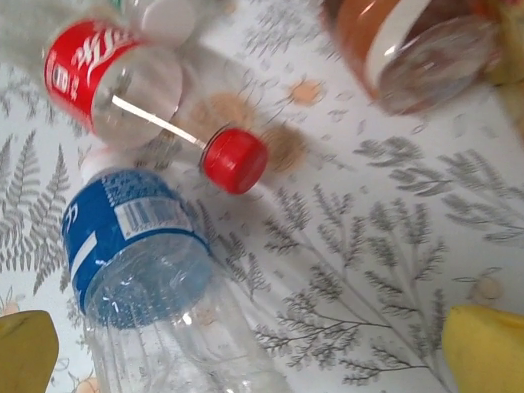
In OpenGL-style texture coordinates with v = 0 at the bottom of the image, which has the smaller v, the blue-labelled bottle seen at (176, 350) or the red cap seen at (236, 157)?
The blue-labelled bottle.
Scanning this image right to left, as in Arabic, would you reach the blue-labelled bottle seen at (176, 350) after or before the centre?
After.
